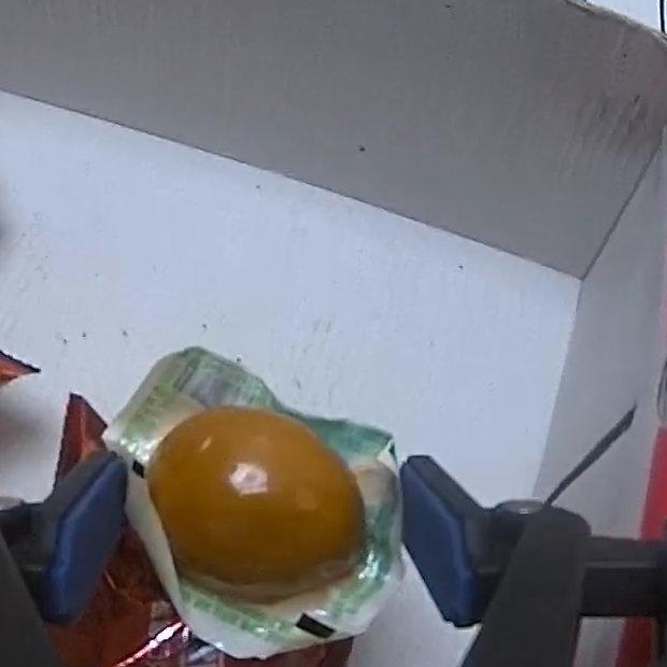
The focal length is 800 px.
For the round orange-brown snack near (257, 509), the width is three centimetres.
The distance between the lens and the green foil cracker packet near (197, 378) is fifteen centimetres.
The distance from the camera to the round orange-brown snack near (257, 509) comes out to thirteen centimetres.
